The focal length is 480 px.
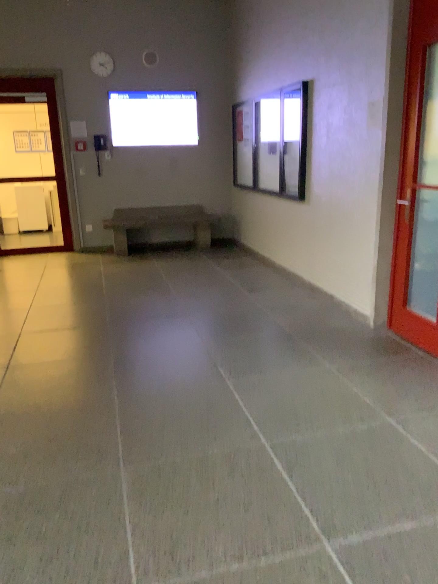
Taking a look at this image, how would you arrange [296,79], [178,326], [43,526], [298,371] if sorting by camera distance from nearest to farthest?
[43,526] → [298,371] → [178,326] → [296,79]

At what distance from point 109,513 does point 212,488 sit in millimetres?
430

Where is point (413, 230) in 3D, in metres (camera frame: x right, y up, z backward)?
(1.38, 0.39, -3.42)

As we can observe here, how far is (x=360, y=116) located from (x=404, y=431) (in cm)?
244

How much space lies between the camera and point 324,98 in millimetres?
4305

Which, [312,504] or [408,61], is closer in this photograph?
[312,504]

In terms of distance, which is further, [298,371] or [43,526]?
[298,371]

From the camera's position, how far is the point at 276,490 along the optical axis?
2.03 m

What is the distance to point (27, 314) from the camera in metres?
4.30

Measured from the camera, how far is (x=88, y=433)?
2.48m

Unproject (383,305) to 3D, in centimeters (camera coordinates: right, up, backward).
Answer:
(125, -15, -365)

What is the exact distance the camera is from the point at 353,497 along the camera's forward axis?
6.47 feet

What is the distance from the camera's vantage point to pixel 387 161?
136 inches

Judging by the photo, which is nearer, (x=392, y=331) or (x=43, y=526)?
(x=43, y=526)

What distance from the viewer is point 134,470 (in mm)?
2186

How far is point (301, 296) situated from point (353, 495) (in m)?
2.78

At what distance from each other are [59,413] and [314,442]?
140 cm

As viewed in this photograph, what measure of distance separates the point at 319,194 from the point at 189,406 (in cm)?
265

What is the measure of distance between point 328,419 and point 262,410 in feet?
1.16

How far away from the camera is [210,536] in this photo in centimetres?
180

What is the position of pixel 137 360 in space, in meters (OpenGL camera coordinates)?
(-0.56, -0.52, -3.33)

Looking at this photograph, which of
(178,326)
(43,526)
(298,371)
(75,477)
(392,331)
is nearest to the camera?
(43,526)

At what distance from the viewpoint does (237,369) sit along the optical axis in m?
3.15
